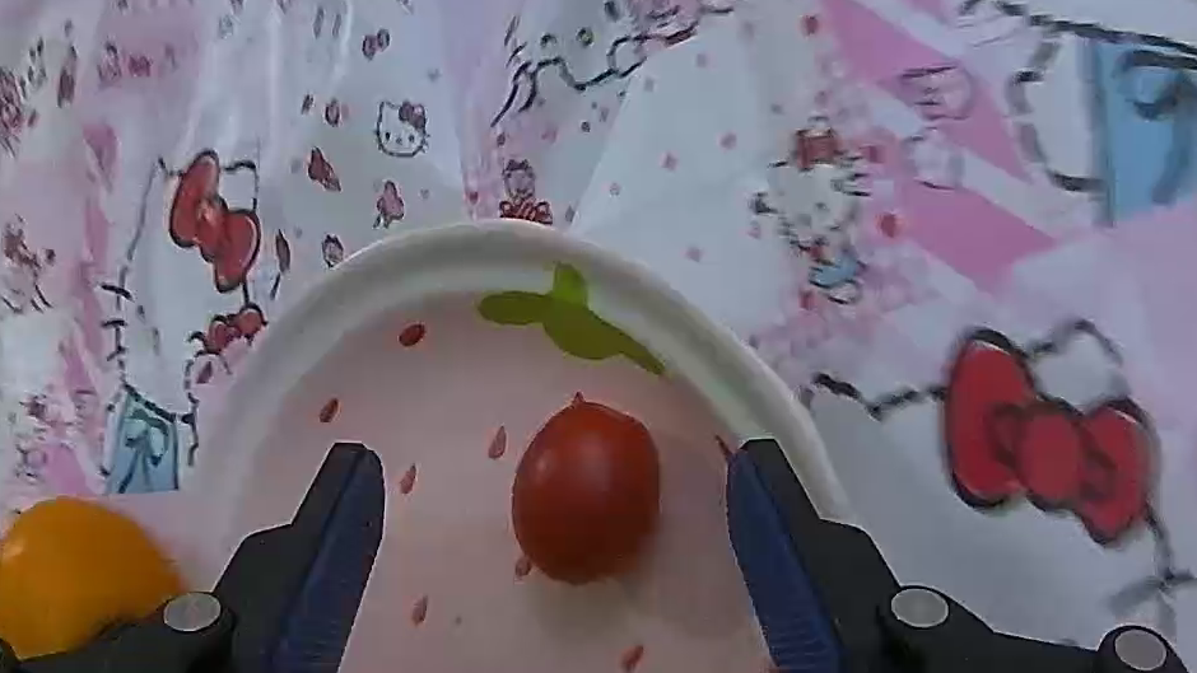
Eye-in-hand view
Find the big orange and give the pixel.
(78, 589)
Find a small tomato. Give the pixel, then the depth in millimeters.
(587, 494), 155 mm
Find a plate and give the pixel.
(383, 307)
